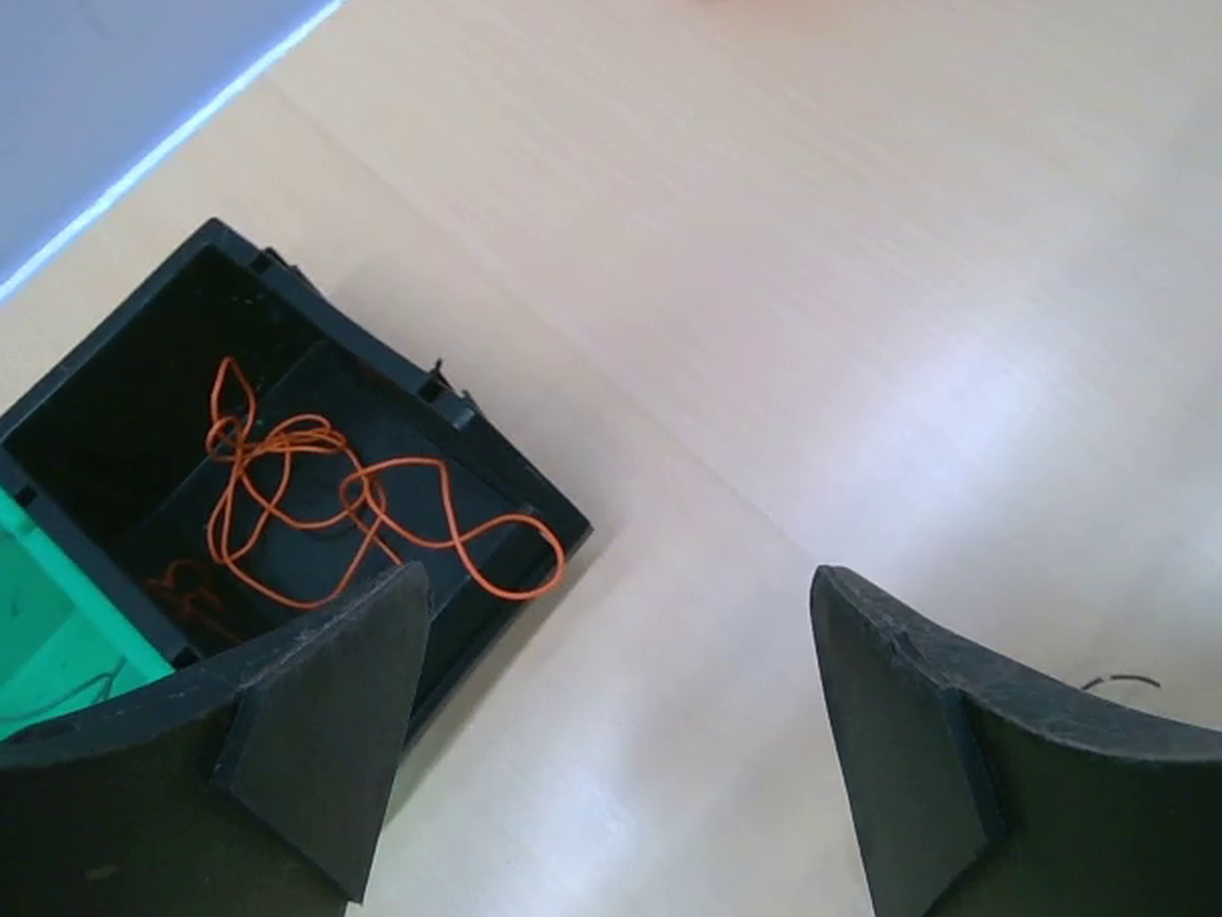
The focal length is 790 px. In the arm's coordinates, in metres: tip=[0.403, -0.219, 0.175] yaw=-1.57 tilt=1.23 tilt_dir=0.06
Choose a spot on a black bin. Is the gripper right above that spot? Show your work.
Black bin: pixel (123, 423)
Going straight down, the gripper lands at: (705, 670)
Gap right in the picture ≈ -0.215 m
Gap up in the picture ≈ 0.092 m
Picture right, in the arm's axes = (cos(yaw), sin(yaw)) = (cos(-1.57), sin(-1.57)) = (0.001, -1.000)
Picture up, in the arm's axes = (-sin(yaw), cos(yaw)) = (1.000, 0.001)
Move = gap right × picture right + gap up × picture up = -0.215 × (0.001, -1.000) + 0.092 × (1.000, 0.001) = (0.092, 0.215) m
Target = tip + move = (0.403, -0.219) + (0.092, 0.215) = (0.495, -0.004) m
Length of the move = √(0.092² + 0.215²) = 0.234 m
Lined up (within 0.02 m)? 0.234 ≥ 0.02, so no
